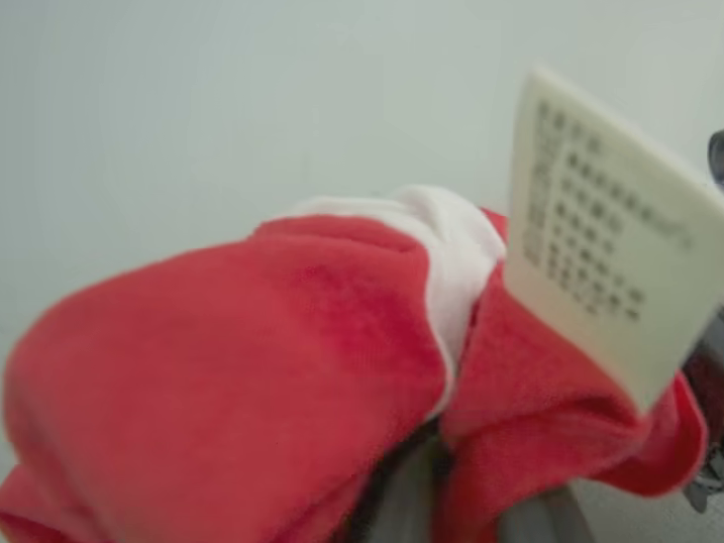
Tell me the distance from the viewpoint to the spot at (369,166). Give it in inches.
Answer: 25.6
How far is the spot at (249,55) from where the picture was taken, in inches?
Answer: 20.3
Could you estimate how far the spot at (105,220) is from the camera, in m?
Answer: 0.510
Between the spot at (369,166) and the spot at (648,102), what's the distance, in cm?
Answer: 66.9
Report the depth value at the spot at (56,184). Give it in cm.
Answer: 47.7
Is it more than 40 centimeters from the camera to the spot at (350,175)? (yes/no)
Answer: Yes.
